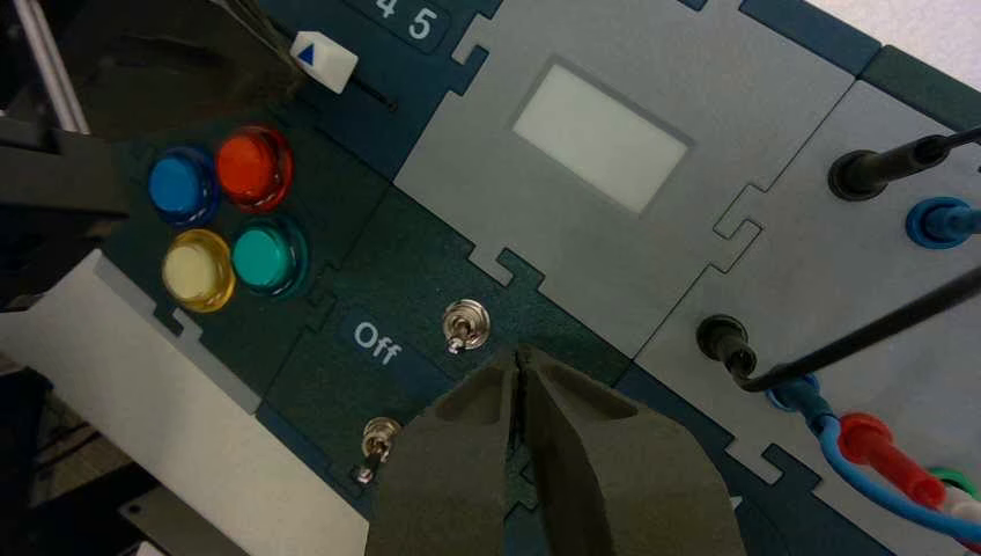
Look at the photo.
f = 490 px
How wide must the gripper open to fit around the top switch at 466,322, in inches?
About 0.7 inches, judging by the image.
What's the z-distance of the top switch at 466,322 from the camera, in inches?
6.6 inches from the camera.
